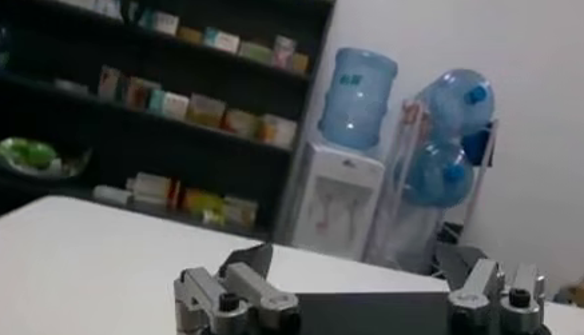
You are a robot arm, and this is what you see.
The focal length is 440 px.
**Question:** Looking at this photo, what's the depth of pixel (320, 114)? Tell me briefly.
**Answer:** Looks like 2.01 metres.

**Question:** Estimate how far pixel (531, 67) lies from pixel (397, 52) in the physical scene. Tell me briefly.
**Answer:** roughly 0.71 metres

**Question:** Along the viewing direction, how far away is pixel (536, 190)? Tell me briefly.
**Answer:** 2.18 metres or so.

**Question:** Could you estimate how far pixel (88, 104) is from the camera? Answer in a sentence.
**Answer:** The camera is 1.94 metres from pixel (88, 104).

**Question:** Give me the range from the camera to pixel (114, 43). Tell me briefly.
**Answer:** Estimated at 1.93 metres.

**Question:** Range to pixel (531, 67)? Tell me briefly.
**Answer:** Roughly 2.10 metres from the viewpoint.

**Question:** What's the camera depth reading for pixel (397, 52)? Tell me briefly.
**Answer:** 2.06 metres, roughly.

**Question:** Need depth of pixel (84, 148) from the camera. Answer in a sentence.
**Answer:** Its depth is about 1.96 metres.

